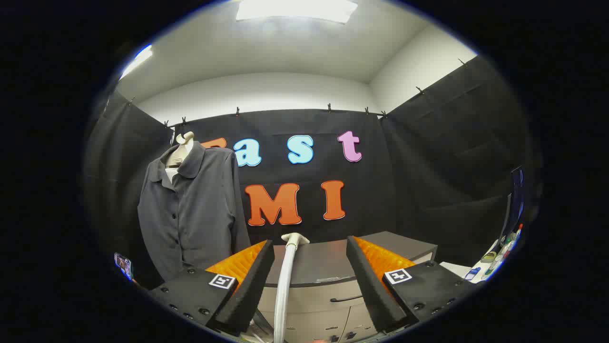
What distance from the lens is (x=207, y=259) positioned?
1.028 feet

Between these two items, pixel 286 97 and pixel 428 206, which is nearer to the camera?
pixel 428 206

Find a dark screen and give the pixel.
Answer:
(515, 200)

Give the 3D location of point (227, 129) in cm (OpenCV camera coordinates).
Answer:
(-68.1, -45.9, 112.2)

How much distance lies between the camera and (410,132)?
1054 mm

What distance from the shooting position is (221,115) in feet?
3.808

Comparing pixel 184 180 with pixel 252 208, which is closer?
pixel 184 180

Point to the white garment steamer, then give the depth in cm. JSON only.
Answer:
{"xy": [286, 276], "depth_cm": 29.0}

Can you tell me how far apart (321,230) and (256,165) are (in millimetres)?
709

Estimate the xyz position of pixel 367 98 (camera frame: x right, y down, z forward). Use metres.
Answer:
(0.861, -1.331, 1.892)

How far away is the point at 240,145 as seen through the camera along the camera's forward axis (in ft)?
3.587

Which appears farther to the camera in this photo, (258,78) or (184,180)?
(258,78)

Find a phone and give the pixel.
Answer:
(122, 265)

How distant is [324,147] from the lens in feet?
3.900

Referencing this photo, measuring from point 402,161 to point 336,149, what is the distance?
59.9 cm

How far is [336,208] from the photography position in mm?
1110

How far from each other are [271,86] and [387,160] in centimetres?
169.7

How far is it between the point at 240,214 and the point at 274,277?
223mm

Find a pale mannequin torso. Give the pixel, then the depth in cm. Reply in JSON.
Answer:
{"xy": [183, 145], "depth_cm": 42.9}

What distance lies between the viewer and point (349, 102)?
1.805 meters

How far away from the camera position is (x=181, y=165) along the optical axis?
36.2cm

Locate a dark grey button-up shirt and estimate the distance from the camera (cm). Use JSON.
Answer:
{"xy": [193, 209], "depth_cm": 35.7}
